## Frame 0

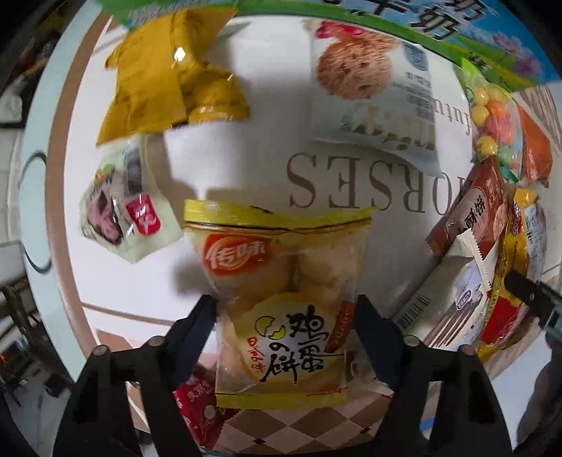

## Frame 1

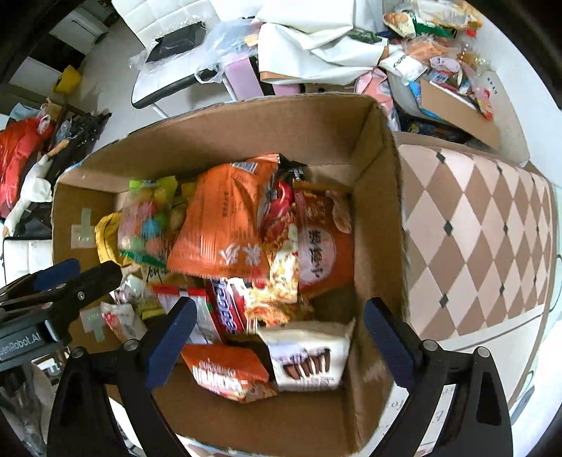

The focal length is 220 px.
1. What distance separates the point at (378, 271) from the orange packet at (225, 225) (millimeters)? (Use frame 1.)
107
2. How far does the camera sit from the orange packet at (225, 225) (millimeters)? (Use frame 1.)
146
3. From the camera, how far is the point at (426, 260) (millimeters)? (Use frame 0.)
100
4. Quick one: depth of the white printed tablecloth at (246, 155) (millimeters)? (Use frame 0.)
85
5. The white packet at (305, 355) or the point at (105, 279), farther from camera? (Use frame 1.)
white packet at (305, 355)
